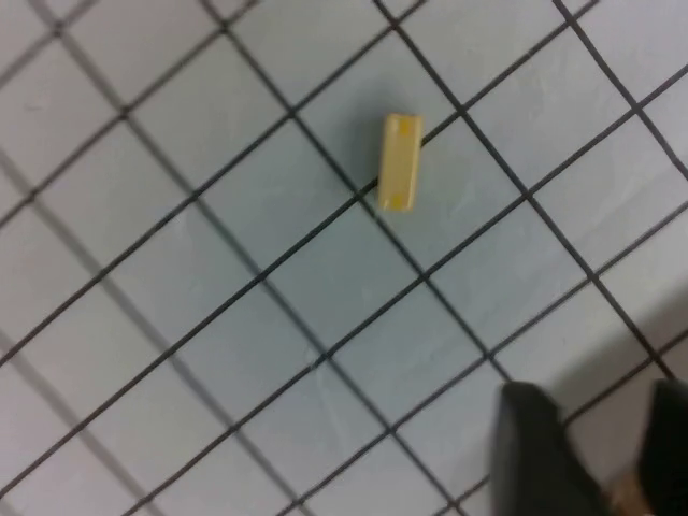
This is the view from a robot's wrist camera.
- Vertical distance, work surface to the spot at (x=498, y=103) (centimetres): 0
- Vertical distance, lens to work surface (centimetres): 26
